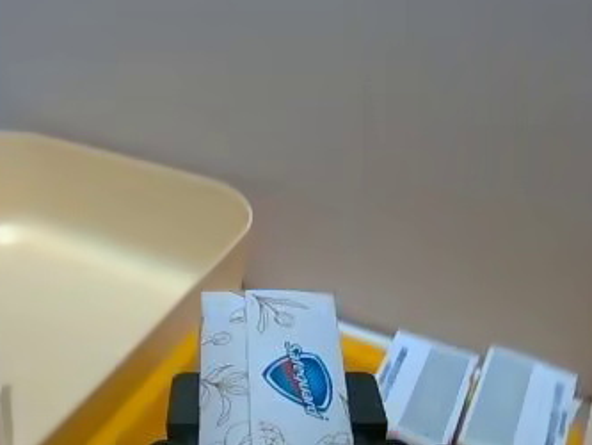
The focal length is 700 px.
What's the range from the camera to the surface at <448, 356>? Roughly is fine. 289 millimetres
Need to know if the surface at <399, 385> is further from the camera than the surface at <144, 339>. (yes/no) No
Under 990 millimetres from the camera, the surface at <13, 2>? (yes/no) Yes
How far does the surface at <41, 31> lie from the point of view of this shot? Roughly is fine. 481 millimetres
Is the gap between the camera and the surface at <184, 79> smaller than 700 millimetres? (yes/no) Yes
